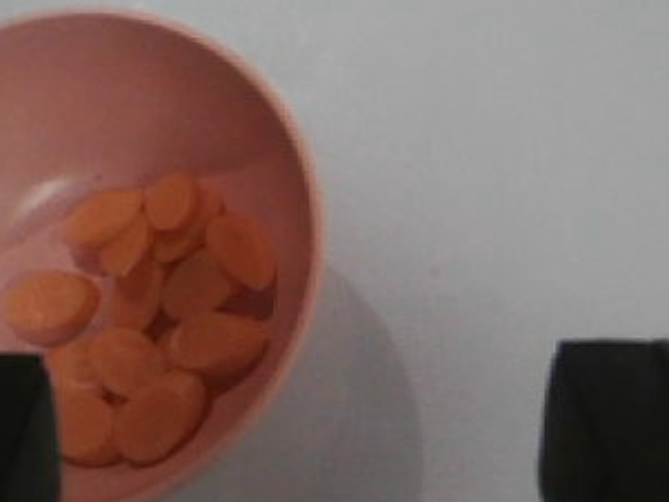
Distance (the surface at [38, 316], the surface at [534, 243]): 0.145 meters.
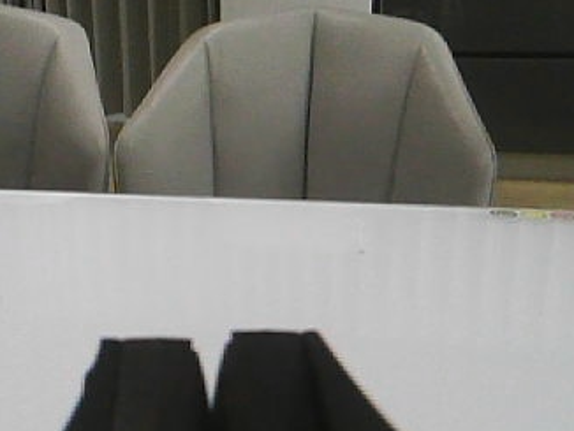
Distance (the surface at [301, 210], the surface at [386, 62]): 0.338 meters.
